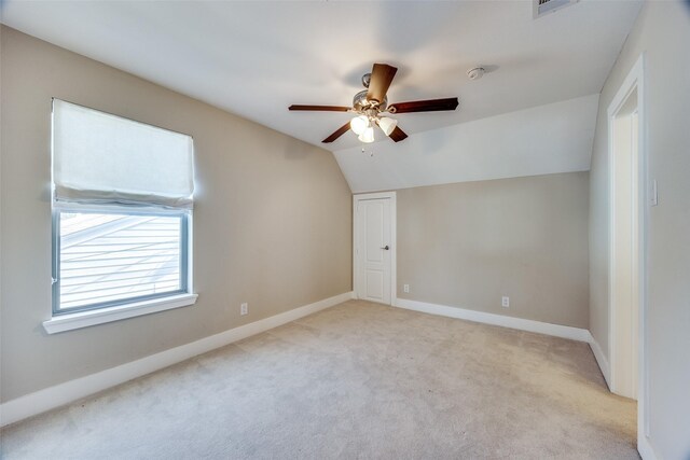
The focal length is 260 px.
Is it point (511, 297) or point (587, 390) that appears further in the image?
point (511, 297)

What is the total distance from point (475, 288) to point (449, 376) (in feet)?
5.71

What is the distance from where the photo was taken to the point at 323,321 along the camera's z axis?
11.7 ft

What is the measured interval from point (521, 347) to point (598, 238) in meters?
1.31

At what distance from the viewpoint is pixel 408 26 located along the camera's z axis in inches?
63.7

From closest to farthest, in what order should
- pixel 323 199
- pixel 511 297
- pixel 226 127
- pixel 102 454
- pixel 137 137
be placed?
pixel 102 454 < pixel 137 137 < pixel 226 127 < pixel 511 297 < pixel 323 199

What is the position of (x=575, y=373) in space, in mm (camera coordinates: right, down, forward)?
(2003, 1248, 2297)

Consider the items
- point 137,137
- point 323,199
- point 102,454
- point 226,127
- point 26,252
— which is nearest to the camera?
point 102,454

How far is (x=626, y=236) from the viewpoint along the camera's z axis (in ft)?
6.39

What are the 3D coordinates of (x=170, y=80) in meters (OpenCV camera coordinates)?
(-1.50, -1.29, 2.28)

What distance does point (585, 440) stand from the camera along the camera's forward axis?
1.57m

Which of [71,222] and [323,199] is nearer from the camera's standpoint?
[71,222]

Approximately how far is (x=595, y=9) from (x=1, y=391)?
423cm

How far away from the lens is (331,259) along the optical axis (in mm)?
4312

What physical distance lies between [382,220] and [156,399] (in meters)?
3.54

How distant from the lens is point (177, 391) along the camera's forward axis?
6.68ft

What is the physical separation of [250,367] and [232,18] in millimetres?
2658

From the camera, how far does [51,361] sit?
1846mm

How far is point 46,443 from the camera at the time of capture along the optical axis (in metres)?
1.54

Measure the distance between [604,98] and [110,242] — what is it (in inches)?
170

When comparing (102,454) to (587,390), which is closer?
(102,454)

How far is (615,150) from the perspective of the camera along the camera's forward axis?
1.98 m

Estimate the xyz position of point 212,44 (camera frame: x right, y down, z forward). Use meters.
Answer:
(-0.91, -1.27, 1.81)
